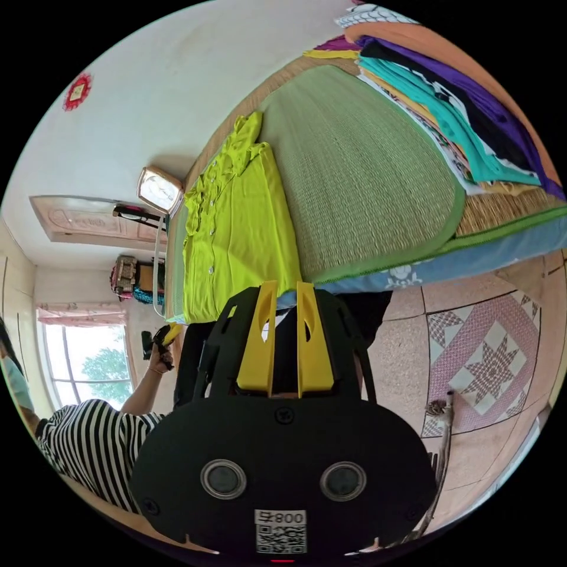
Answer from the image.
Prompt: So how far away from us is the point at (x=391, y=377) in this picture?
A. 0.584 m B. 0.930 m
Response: A

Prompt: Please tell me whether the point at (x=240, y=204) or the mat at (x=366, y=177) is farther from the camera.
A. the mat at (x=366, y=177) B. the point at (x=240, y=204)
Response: B

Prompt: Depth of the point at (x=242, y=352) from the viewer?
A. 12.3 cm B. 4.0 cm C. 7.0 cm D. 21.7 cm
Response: C

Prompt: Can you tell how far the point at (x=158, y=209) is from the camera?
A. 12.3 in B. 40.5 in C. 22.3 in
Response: B

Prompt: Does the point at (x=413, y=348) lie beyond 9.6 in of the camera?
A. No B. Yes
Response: B

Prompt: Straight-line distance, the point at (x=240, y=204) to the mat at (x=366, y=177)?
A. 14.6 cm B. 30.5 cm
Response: B

